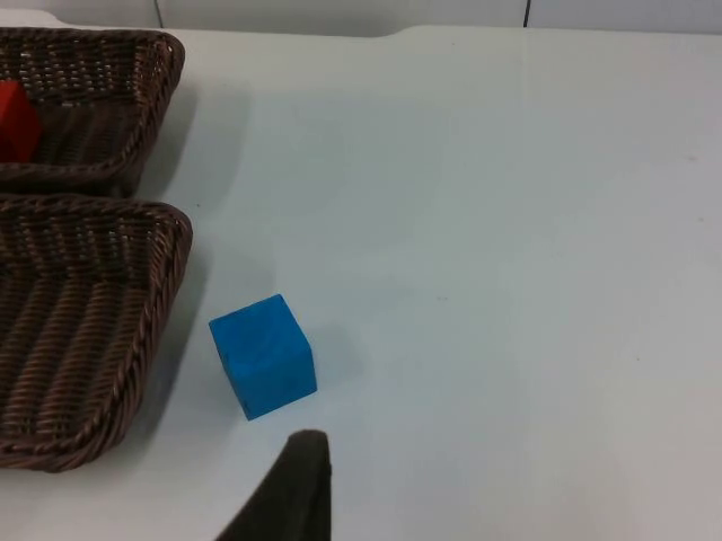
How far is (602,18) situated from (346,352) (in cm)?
47.7

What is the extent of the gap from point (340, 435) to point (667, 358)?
0.222 metres

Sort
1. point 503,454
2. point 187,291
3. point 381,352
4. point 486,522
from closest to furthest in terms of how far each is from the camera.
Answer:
point 486,522 → point 503,454 → point 381,352 → point 187,291

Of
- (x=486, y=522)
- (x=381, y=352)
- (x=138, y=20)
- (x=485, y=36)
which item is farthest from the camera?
(x=138, y=20)

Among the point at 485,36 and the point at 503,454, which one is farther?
the point at 485,36

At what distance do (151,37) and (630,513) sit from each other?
1.714ft

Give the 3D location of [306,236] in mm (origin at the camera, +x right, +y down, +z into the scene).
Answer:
(-42, -42, 540)

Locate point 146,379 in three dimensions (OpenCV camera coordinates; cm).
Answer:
(-12.1, 5.1, 39.4)

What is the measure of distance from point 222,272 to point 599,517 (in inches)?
11.99

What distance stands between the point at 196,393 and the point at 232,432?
39mm

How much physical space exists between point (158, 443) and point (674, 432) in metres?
0.317

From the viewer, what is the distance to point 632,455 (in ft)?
1.360

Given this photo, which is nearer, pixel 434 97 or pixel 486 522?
pixel 486 522

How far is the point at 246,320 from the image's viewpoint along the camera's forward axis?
1.394ft

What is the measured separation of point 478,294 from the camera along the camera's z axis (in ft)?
1.632

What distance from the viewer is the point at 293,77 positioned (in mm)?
678

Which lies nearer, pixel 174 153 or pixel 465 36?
pixel 174 153

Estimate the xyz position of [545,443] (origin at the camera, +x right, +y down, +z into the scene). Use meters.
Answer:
(0.114, 0.094, 0.421)

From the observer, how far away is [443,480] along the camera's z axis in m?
0.407

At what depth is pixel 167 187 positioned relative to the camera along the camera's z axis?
22.79 inches

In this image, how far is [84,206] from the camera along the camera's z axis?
0.471 m

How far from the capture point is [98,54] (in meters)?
0.610

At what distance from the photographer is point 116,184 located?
0.508 metres
